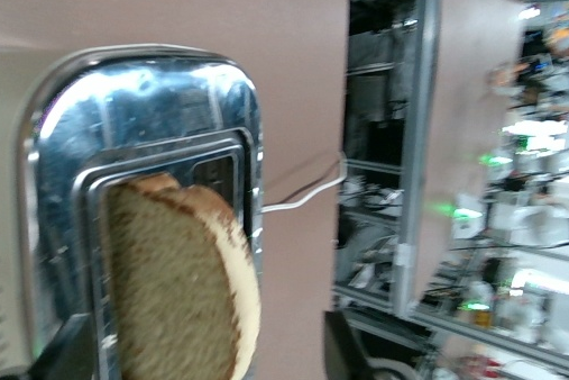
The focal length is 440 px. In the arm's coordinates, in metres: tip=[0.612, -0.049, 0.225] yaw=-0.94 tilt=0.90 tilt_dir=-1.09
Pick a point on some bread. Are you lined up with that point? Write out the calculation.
Bread: pixel (176, 253)
Going straight down, the gripper lands at: (122, 283)
Error right in the picture ≈ 0.011 m
Error up in the picture ≈ 0.018 m
Picture right, in the arm's axes = (cos(yaw), sin(yaw)) = (cos(-0.94), sin(-0.94)) = (0.590, -0.808)
Picture up, in the arm's axes = (-sin(yaw), cos(yaw)) = (0.808, 0.590)
Move = error right × picture right + error up × picture up = 0.011 × (0.590, -0.808) + 0.018 × (0.808, 0.590) = (0.021, 0.002) m
Goal = tip + move = (0.612, -0.049) + (0.021, 0.002) = (0.633, -0.047) m
Length of the move = √(0.021² + 0.002²) = 0.021 m
Lined up (within 0.02 m)? 0.021 ≥ 0.02, so no
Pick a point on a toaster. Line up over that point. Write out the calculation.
Toaster: pixel (7, 142)
Going straight down, the gripper lands at: (122, 283)
Error right in the picture ≈ -0.038 m
Error up in the picture ≈ 0.070 m
Picture right, in the arm's axes = (cos(yaw), sin(yaw)) = (cos(-0.94), sin(-0.94)) = (0.590, -0.808)
Picture up, in the arm's axes = (-sin(yaw), cos(yaw)) = (0.808, 0.590)
Move = error right × picture right + error up × picture up = -0.038 × (0.590, -0.808) + 0.070 × (0.808, 0.590) = (0.034, 0.072) m
Goal = tip + move = (0.612, -0.049) + (0.034, 0.072) = (0.646, 0.023) m
Length of the move = √(0.034² + 0.072²) = 0.080 m
Lined up to begin with (within 0.02 m)? 0.080 ≥ 0.02, so no
